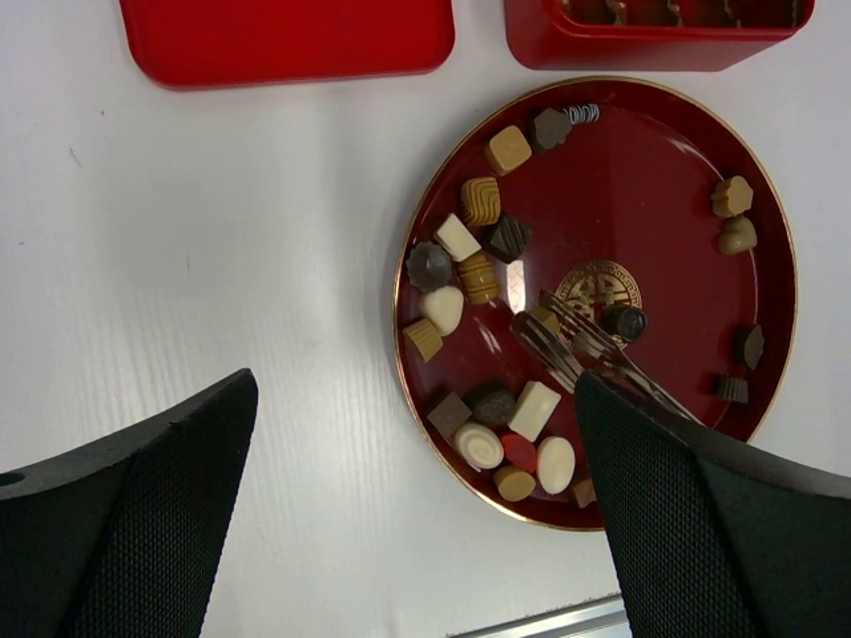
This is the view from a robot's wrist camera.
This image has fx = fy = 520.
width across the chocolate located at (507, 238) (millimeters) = 26
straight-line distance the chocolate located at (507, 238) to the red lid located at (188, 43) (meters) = 0.216
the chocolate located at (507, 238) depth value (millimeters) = 330
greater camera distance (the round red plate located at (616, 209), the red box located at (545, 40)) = round red plate
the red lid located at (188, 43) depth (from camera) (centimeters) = 29.1
